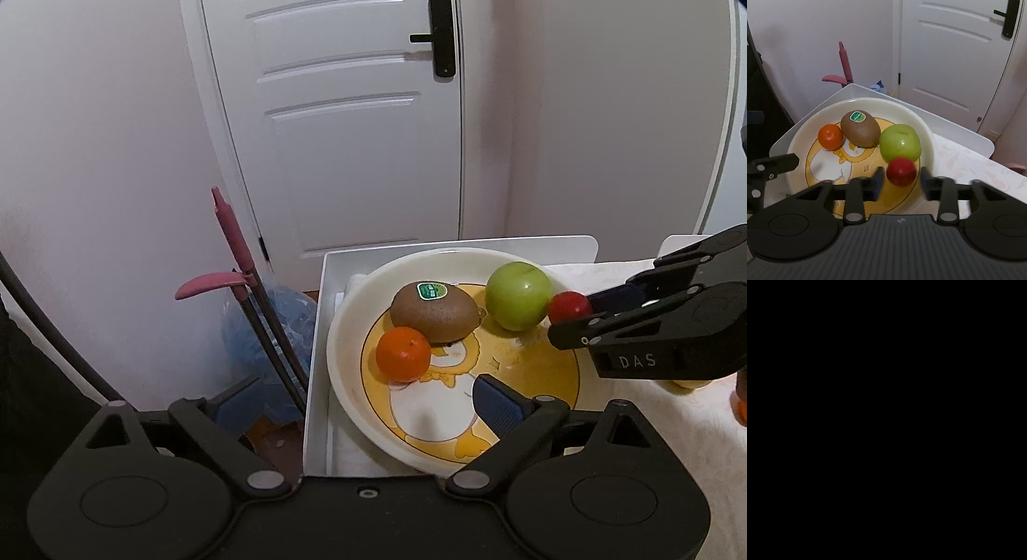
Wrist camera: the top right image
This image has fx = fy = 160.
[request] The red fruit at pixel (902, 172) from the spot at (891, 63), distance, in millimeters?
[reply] 1232 millimeters
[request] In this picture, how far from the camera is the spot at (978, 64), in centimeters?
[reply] 80.9 centimeters
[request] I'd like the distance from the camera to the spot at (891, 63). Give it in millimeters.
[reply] 1183 millimeters
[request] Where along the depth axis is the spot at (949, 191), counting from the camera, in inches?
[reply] 3.1 inches
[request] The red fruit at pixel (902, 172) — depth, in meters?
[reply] 0.130 meters
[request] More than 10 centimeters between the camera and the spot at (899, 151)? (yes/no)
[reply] Yes
